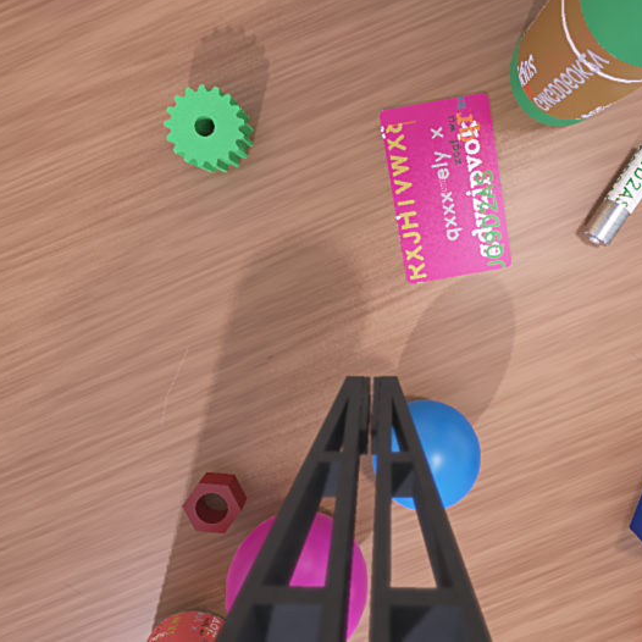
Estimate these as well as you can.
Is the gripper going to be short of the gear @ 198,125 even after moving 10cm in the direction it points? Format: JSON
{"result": true}
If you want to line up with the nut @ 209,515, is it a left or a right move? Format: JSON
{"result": "left"}
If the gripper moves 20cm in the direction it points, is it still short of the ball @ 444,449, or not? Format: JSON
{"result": false}
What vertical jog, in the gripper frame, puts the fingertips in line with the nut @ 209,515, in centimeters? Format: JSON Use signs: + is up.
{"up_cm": -15.6}
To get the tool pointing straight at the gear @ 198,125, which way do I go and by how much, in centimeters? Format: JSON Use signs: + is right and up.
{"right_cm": -8.6, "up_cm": 2.6}
